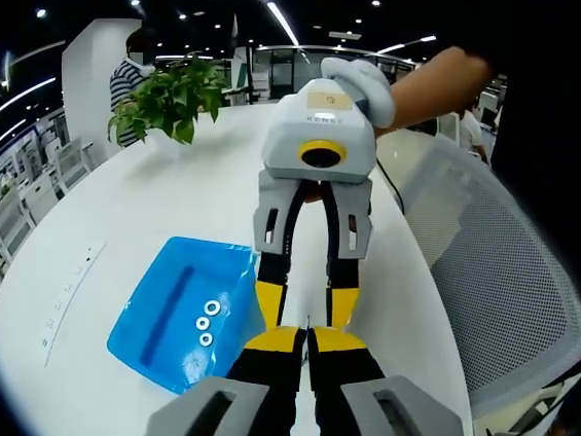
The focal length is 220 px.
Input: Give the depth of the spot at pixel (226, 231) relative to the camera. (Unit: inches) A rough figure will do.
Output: Depth: 13 inches.
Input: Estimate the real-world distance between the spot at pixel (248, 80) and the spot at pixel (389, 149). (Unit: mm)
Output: Straight line: 2321 millimetres.
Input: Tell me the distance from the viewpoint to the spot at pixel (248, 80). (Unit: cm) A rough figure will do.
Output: Its depth is about 172 centimetres.
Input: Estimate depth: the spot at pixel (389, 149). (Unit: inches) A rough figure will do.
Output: About 118 inches from the camera.
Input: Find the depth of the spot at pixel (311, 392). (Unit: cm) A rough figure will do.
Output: Depth: 15 centimetres.
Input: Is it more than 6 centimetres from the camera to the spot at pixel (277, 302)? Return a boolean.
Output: true
